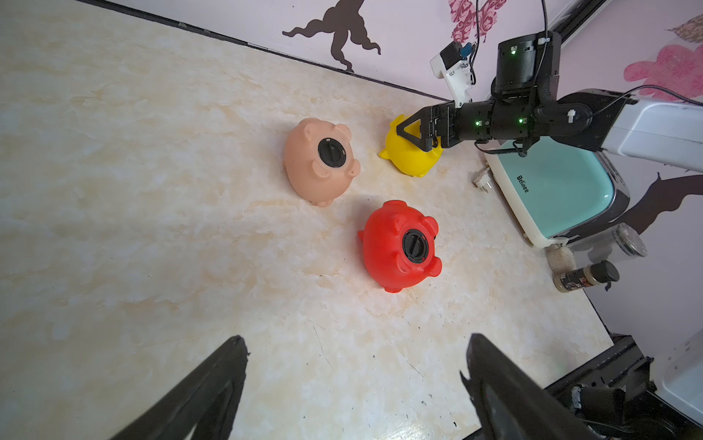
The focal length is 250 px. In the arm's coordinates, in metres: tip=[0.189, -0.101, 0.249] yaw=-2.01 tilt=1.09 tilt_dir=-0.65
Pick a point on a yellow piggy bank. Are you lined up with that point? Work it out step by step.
Yellow piggy bank: at (412, 158)
Where the gripper would land, going straight down: (275, 370)
Gap right in the image ≈ 0.195 m
Gap up in the image ≈ 0.329 m
Image right, in the arm's axes = (cos(yaw), sin(yaw)) = (cos(-2.01), sin(-2.01)) = (-0.425, -0.905)
Image up, in the arm's axes = (-sin(yaw), cos(yaw)) = (0.905, -0.425)
Move = gap right * image right + gap up * image up = 0.195 * (-0.425, -0.905) + 0.329 * (0.905, -0.425) = (0.215, -0.316) m
Target = tip + move = (0.189, -0.101) + (0.215, -0.316) = (0.404, -0.417) m
Distance to move = sqrt(0.215^2 + (-0.316)^2) = 0.382 m
Lined up (within 0.02 m)? 0.382 >= 0.02, so no
